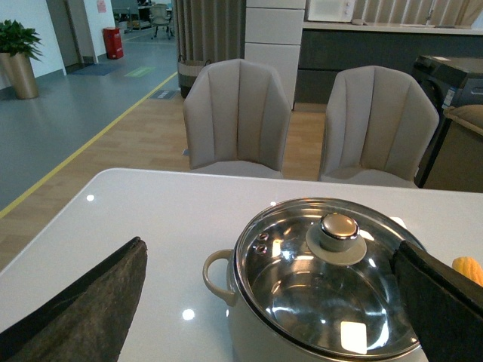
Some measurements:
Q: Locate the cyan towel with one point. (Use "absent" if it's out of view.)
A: absent
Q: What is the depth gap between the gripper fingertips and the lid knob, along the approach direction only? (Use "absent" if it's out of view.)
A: It's 18.0 cm.
